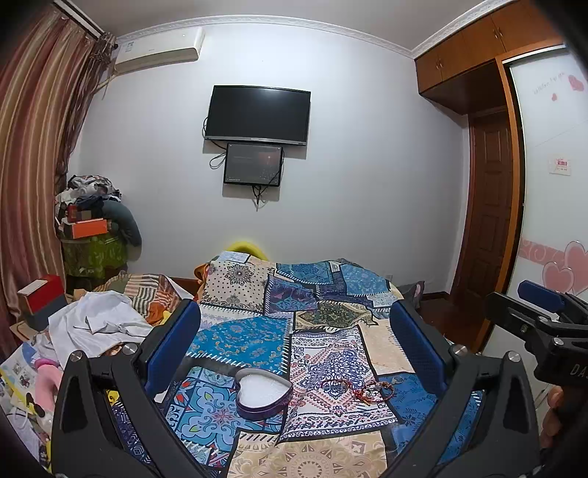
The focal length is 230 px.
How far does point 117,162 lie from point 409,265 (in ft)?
8.956

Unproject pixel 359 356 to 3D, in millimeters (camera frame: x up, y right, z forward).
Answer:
(-235, 129, 390)

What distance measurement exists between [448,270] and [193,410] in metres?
2.521

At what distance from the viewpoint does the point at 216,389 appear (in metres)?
0.312

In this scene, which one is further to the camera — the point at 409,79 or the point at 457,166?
the point at 457,166

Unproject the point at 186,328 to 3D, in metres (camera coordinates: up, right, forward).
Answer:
(-0.043, -0.051, 0.091)

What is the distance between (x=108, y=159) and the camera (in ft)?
4.368

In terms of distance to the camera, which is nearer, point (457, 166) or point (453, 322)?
point (453, 322)

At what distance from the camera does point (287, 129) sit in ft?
4.810

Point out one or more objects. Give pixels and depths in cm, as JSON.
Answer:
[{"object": "purple heart-shaped box", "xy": [263, 392], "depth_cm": 30.0}, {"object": "TV", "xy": [257, 114], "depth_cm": 141.4}, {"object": "patchwork bedspread", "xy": [319, 352], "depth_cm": 44.5}]

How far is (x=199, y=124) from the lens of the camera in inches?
56.18

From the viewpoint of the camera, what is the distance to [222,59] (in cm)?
133.2

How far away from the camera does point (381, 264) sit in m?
1.852

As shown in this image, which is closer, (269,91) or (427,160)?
(269,91)

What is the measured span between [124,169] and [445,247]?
3.027 meters

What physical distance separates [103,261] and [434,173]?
2.789 meters

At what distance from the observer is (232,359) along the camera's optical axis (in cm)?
38.9

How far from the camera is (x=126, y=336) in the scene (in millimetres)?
533
